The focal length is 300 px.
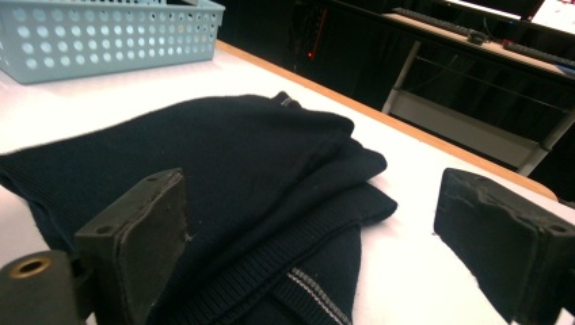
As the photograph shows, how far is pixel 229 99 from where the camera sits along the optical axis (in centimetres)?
28.1

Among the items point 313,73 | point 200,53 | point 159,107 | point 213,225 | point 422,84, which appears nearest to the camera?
point 213,225

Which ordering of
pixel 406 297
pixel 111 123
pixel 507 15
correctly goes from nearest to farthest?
pixel 406 297, pixel 111 123, pixel 507 15

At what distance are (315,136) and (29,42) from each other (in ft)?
0.958

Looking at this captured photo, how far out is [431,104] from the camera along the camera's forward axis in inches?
62.66

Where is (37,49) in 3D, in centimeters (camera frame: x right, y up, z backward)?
(-25.0, 11.3, -29.3)

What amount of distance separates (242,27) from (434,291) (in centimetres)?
167.6

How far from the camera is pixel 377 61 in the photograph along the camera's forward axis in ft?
5.404

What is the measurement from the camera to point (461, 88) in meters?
1.492

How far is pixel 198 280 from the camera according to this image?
0.144m

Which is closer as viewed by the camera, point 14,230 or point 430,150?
point 14,230

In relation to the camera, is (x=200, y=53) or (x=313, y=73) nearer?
(x=200, y=53)

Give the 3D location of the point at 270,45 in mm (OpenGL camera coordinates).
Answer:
(-92, 659, -1657)

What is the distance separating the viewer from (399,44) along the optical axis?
1540 mm

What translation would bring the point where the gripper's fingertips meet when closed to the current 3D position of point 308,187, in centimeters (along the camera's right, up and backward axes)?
(0.7, -1.2, -10.2)

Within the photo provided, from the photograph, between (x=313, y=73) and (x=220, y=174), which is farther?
(x=313, y=73)

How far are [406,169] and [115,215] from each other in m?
0.326

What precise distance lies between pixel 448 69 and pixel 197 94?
1.494m

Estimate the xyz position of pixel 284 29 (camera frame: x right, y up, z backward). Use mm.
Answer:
(-15, 724, -1595)

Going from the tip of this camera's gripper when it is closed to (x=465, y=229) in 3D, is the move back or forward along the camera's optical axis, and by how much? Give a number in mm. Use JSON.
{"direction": "back", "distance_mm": 31}

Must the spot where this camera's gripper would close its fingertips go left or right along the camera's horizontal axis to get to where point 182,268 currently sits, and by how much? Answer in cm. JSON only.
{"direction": "left", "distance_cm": 5.5}

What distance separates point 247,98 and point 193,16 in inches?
8.08

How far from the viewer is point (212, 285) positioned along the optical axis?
148 mm

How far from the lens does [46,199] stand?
0.501 ft

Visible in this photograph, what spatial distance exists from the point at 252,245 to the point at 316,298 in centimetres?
4.5

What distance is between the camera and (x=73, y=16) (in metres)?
0.302

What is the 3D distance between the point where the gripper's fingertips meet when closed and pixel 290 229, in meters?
0.084
